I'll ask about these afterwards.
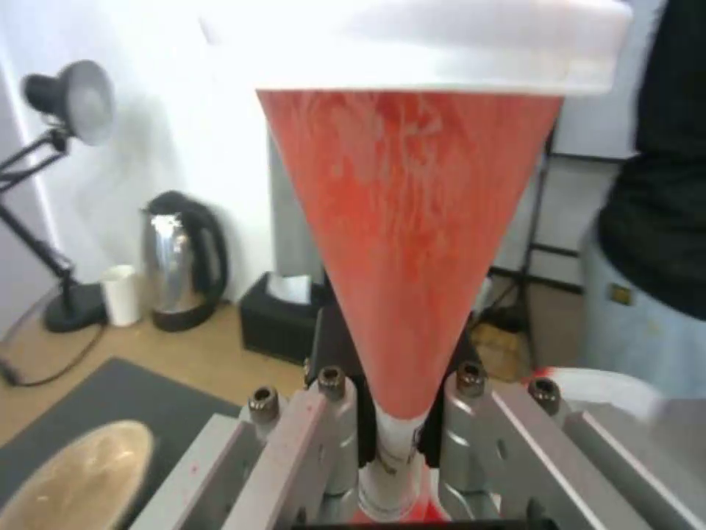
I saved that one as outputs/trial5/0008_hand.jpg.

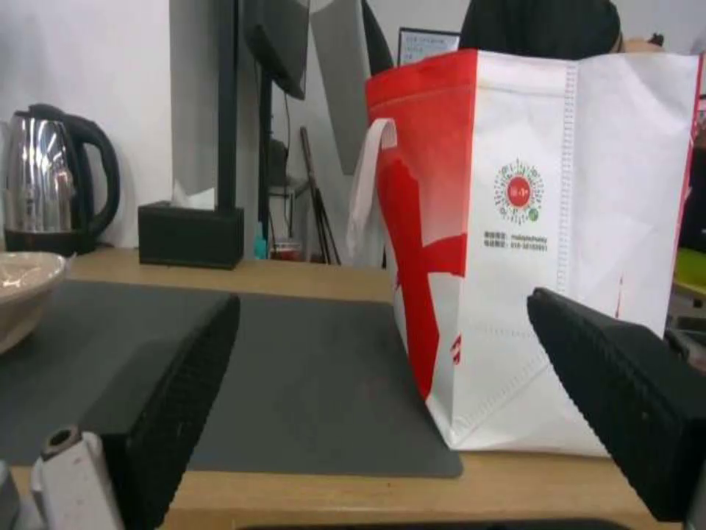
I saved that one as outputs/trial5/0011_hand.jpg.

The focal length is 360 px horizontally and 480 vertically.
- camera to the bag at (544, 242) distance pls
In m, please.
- 0.327 m
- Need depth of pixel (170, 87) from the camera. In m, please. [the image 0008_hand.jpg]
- 0.813 m
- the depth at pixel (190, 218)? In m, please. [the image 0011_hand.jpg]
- 0.772 m
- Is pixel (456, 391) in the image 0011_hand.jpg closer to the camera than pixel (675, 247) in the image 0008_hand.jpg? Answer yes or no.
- yes
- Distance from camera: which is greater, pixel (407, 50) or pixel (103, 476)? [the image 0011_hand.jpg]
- pixel (407, 50)
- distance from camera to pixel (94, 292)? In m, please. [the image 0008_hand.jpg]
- 0.918 m
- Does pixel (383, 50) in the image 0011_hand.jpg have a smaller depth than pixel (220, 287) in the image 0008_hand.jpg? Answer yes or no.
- no
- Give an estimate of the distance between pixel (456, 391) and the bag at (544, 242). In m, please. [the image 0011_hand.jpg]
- 0.131 m
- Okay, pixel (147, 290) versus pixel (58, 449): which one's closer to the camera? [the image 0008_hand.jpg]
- pixel (58, 449)
